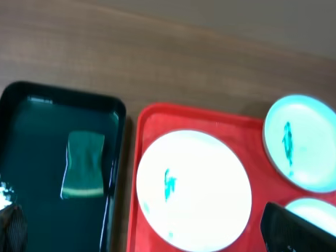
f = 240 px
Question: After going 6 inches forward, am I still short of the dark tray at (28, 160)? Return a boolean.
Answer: True

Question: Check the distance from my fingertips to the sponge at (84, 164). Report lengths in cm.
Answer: Around 25.4 centimetres

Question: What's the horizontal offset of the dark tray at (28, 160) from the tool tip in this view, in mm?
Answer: 171 millimetres to the left

